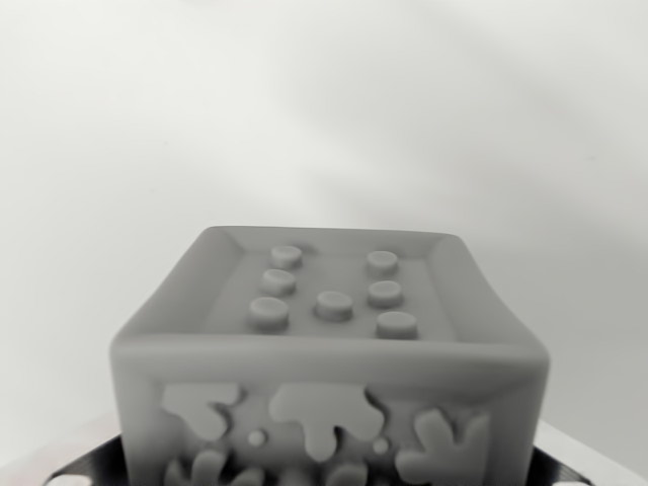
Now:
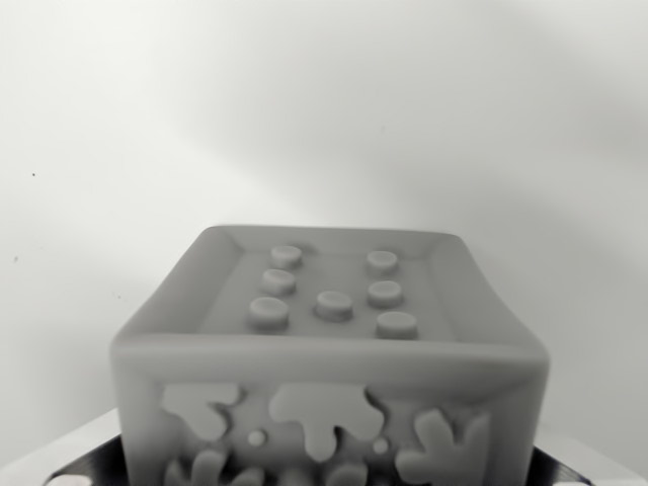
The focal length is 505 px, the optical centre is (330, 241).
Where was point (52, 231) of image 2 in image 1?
[183, 176]
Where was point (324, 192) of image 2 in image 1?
[329, 154]
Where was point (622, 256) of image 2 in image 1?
[488, 189]
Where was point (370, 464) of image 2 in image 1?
moved
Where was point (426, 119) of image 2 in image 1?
[382, 116]
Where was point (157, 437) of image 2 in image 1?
moved
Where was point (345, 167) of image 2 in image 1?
[340, 141]
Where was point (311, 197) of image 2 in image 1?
[322, 157]
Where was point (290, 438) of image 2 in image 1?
moved
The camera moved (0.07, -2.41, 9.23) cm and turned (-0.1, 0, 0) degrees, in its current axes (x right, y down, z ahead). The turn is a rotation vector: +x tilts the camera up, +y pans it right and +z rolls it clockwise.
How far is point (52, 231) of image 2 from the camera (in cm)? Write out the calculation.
In image 1: (183, 176)
Lens distortion: small
With the camera's turn undone = (183, 176) rotated by (0.1, 0, 0) degrees = (183, 175)
Parallax in x = 183 - 52 = 131 px
Pixels from centre = 183 - 330 = -147 px
Depth = (focal length * move right - pixels from centre * move ahead) / parallax = (505 * 0.07 - (-147) * 9.23) / 131 = (35.35 - (-1356.81)) / 131 = 1392.16 / 131 = 10.6 cm
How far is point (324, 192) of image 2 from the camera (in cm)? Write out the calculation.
In image 1: (329, 154)
Lens distortion: small
With the camera's turn undone = (329, 154) rotated by (0.1, 0, 0) degrees = (329, 153)
Parallax in y = 153 - 192 = -39 px
Pixels from centre = 153 - 241 = -88 px
Depth = (focal length * move down - pixels from centre * move ahead) / parallax = (505 * (-2.41) - (-88) * 9.23) / (-39) = (-1217.05 - (-812.24)) / (-39) = -404.81 / (-39) = 10.4 cm
